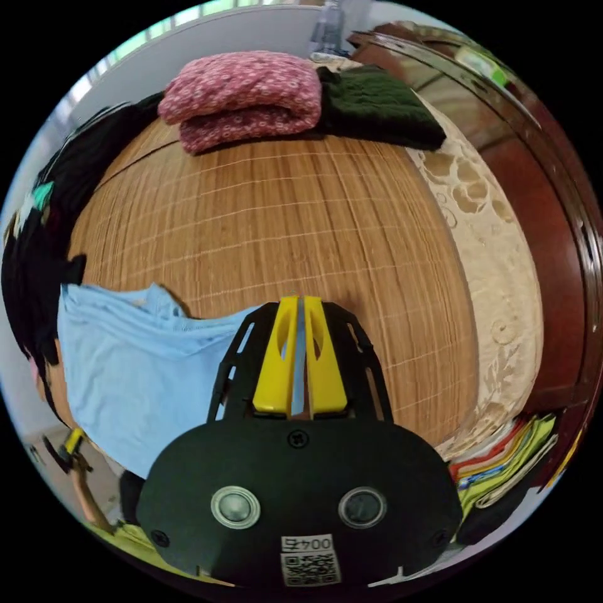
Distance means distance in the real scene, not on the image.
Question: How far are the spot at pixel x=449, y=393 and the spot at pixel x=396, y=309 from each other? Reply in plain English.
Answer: Approximately 20.6 centimetres.

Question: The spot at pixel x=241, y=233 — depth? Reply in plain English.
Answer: The spot at pixel x=241, y=233 sits about 25.0 centimetres away.

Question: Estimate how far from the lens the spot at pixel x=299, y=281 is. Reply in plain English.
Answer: It's 24.6 centimetres away.

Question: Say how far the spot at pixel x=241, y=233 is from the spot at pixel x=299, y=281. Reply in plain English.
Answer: Just about 11.9 centimetres.

